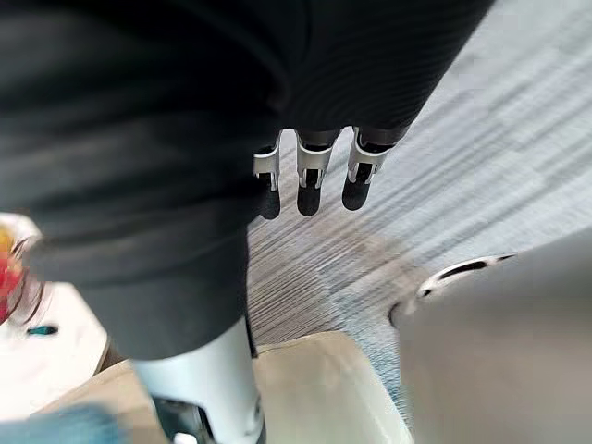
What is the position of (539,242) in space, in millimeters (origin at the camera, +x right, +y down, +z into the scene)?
(416, 16, 461)

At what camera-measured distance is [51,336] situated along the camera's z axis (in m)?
0.47

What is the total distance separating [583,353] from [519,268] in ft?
0.18

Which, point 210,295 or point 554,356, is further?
point 554,356

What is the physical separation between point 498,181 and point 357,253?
27.9cm

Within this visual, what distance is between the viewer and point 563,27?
19.76 inches

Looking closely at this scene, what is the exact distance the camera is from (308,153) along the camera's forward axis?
0.467 feet

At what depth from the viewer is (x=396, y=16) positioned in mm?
54

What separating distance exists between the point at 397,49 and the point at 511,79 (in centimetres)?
65.7

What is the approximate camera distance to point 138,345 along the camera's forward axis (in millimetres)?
66

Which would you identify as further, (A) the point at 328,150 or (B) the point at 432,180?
(B) the point at 432,180

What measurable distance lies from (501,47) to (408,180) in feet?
1.03

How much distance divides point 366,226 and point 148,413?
1.579ft

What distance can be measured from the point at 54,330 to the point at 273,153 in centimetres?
55.6

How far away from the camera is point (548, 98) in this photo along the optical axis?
19.42 inches

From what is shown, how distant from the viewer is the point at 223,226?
0.06m

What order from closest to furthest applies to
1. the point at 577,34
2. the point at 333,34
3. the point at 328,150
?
1. the point at 333,34
2. the point at 328,150
3. the point at 577,34

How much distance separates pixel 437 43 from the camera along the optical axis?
61 mm

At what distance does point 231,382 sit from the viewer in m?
0.08

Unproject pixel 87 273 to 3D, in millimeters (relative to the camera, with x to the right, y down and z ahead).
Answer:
(-39, 8, 54)

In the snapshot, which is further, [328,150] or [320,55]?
[328,150]

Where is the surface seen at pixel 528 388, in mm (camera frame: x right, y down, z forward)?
(130, 84, 150)

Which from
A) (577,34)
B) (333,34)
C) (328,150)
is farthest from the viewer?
(577,34)
